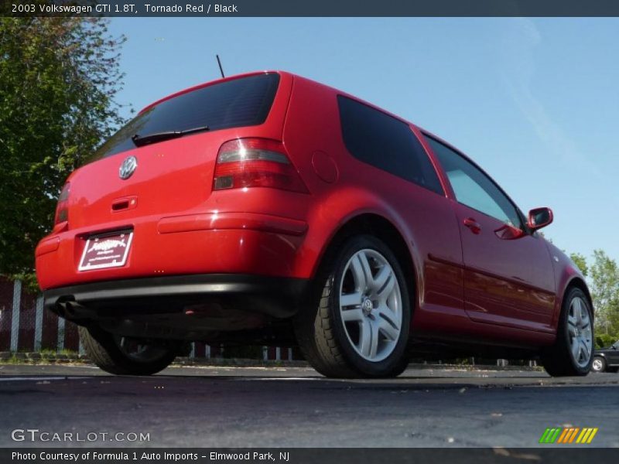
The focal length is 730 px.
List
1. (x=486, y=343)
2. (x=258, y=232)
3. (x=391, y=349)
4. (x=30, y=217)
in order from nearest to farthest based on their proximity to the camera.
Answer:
(x=258, y=232)
(x=391, y=349)
(x=486, y=343)
(x=30, y=217)

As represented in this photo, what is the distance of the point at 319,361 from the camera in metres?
3.77

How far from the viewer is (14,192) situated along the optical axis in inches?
645

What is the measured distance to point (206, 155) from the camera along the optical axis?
3.71 m

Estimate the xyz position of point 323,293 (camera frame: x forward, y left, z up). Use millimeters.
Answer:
(3711, -69, -314)

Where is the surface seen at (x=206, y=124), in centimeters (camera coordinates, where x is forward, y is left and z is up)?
(396, 56, 59)

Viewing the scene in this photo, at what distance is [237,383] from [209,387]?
0.34m

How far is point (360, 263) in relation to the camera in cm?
394

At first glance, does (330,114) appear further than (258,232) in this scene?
Yes

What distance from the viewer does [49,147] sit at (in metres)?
17.5

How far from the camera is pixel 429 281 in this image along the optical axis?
4430 millimetres

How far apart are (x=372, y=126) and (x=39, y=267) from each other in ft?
7.13

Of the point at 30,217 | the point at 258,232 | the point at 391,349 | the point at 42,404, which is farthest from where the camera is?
the point at 30,217

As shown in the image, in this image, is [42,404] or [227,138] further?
[227,138]

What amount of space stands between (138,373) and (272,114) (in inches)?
91.1

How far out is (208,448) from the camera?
149 centimetres

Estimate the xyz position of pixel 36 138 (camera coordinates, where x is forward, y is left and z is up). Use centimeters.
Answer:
(1648, 618, 213)

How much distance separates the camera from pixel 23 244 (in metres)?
17.7

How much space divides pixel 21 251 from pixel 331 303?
607 inches

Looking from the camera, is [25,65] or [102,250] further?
[25,65]

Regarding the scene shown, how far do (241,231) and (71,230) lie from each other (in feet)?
4.12

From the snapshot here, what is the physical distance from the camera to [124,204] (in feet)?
12.8

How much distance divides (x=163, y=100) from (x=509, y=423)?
11.0 ft
